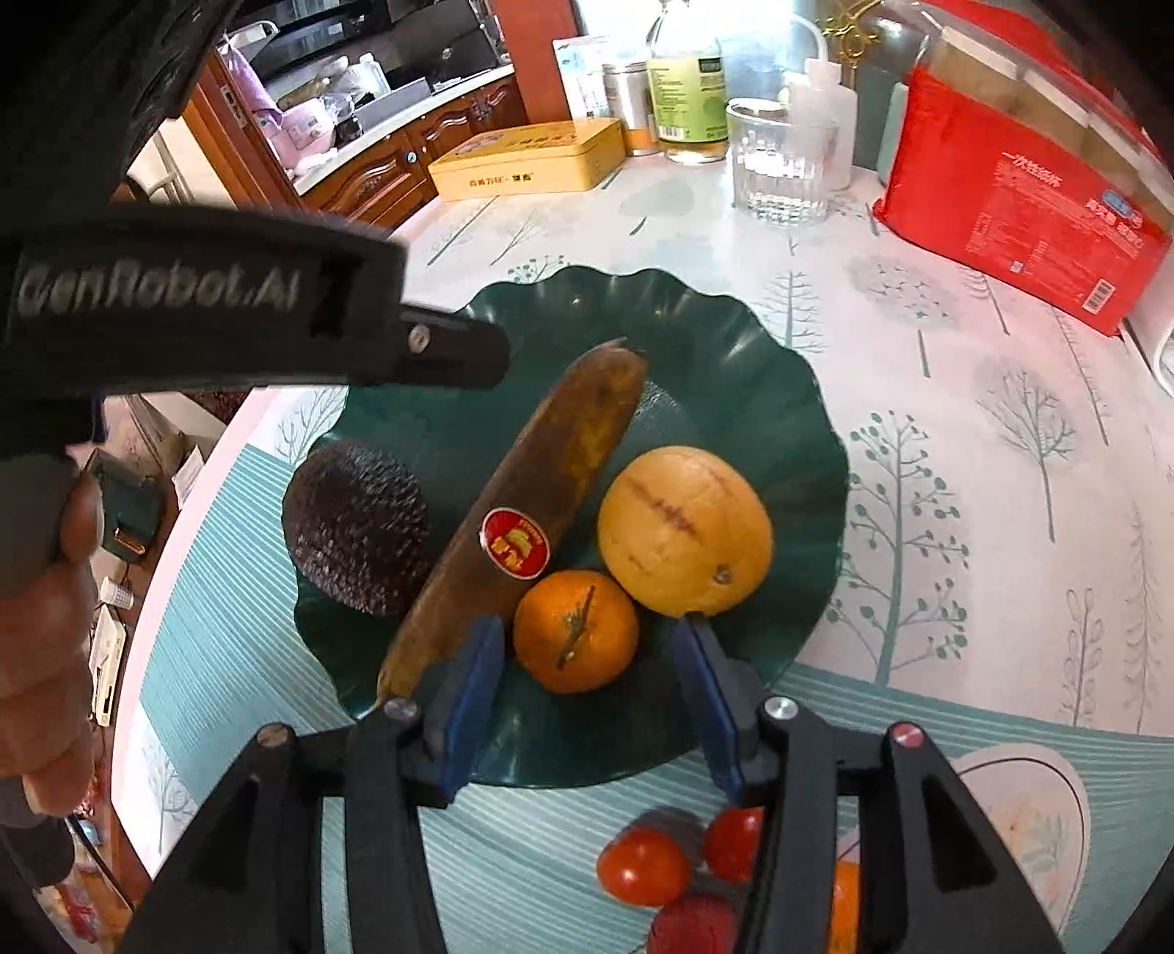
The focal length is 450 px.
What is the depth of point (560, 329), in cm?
22.2
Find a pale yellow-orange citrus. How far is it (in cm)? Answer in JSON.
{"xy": [682, 528], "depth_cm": 11.7}
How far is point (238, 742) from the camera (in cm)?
16.1
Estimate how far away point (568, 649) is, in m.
0.126
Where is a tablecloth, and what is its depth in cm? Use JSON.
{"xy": [953, 454], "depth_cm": 16.2}
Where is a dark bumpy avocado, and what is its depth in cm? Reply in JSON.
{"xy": [359, 536], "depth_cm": 13.9}
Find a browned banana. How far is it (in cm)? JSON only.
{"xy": [528, 514], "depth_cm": 14.3}
